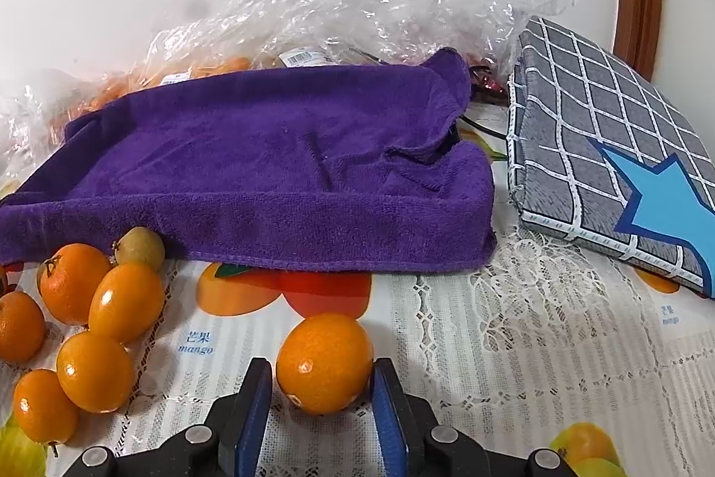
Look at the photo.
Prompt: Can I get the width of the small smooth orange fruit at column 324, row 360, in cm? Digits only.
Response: 3.0

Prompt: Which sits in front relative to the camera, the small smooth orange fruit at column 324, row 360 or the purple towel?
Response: small smooth orange fruit

